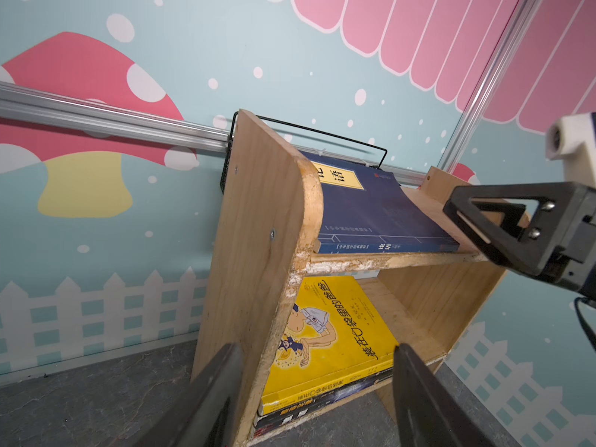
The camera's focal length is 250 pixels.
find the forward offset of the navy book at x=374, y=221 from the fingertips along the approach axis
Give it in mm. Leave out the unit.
141
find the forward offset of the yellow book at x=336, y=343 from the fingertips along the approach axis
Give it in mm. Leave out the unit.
155
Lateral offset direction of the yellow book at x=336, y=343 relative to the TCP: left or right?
right
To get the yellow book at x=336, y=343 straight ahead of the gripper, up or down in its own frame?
down
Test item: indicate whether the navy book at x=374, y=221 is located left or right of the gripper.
right
